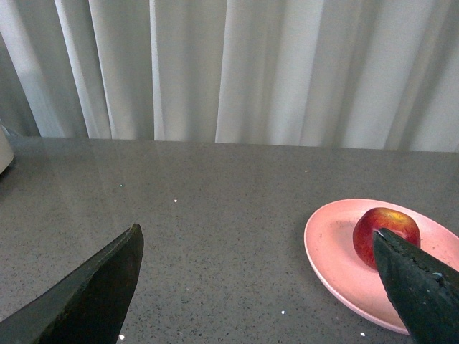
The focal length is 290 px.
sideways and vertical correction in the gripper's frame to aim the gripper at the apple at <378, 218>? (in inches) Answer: 7.1 inches right, then 6.2 inches down.
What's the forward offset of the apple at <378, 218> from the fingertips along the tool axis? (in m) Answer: 0.208 metres.
